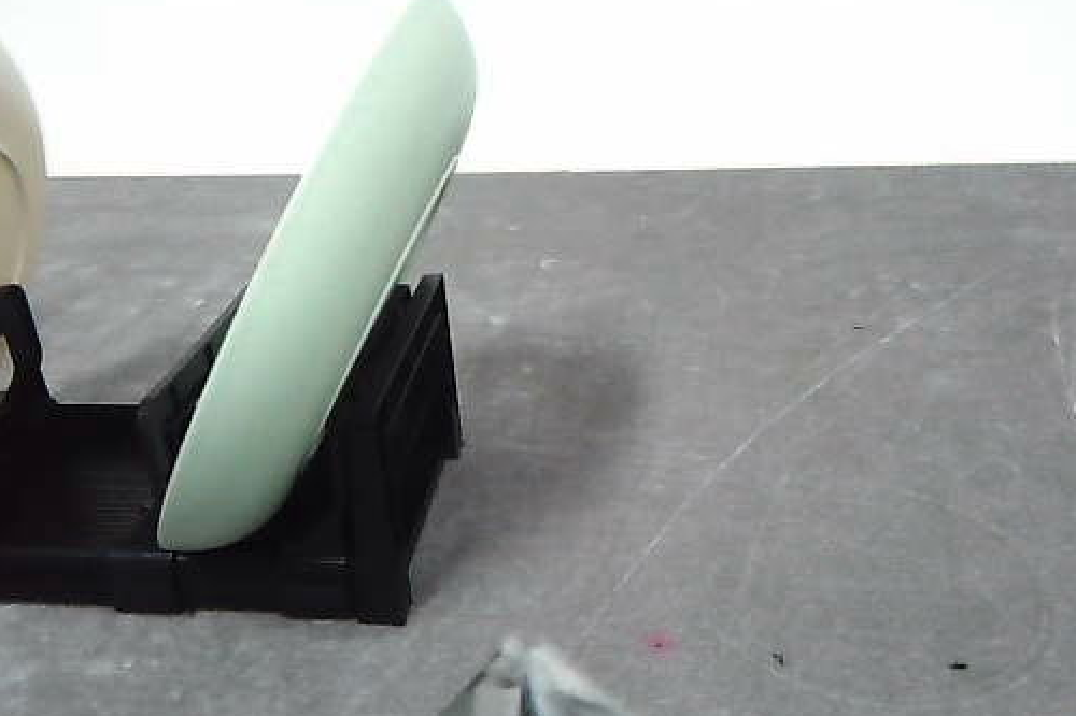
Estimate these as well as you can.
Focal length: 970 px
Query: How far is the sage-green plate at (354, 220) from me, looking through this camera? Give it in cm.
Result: 23.8cm.
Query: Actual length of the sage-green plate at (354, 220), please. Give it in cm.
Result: 17.2cm.
